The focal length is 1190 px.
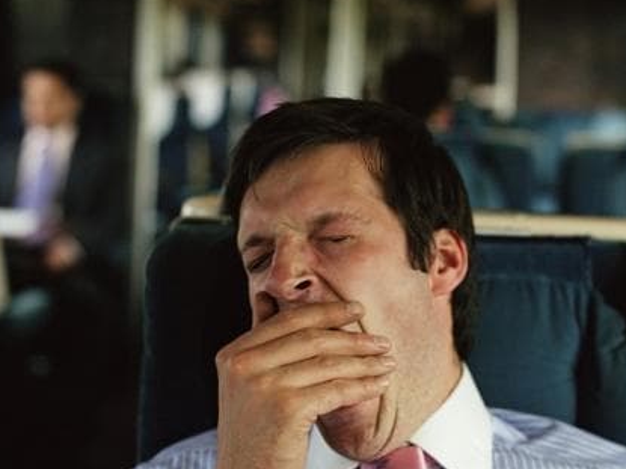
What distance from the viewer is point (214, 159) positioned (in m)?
10.1

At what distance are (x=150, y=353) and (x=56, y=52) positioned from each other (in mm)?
4650

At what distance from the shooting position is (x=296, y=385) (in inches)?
40.8

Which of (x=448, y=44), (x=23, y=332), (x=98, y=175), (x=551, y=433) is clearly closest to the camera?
(x=551, y=433)

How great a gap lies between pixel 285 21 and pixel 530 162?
42.5ft

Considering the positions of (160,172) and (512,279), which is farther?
(160,172)

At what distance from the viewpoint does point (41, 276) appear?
425cm

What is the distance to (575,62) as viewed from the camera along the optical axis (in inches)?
318

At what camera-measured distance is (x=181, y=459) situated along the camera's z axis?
51.3 inches

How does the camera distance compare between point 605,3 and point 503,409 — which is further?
point 605,3

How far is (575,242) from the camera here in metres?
1.50

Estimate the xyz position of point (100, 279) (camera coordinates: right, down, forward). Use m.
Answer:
(-0.79, 0.17, 4.39)

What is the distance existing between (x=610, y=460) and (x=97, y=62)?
4.78 meters

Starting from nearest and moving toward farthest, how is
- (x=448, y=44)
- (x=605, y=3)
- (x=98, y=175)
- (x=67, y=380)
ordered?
(x=67, y=380) < (x=98, y=175) < (x=605, y=3) < (x=448, y=44)

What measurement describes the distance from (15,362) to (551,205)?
2.69 m

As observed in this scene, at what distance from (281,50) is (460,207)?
1481 centimetres

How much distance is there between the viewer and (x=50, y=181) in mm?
4950

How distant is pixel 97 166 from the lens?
4774 mm

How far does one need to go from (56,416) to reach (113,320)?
96 centimetres

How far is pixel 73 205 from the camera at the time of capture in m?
4.79

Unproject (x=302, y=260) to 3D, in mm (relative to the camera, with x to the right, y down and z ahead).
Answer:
(-10, 25, 1178)

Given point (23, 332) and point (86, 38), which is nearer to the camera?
point (23, 332)

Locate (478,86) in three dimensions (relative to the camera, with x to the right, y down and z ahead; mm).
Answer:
(1947, -1731, 14070)
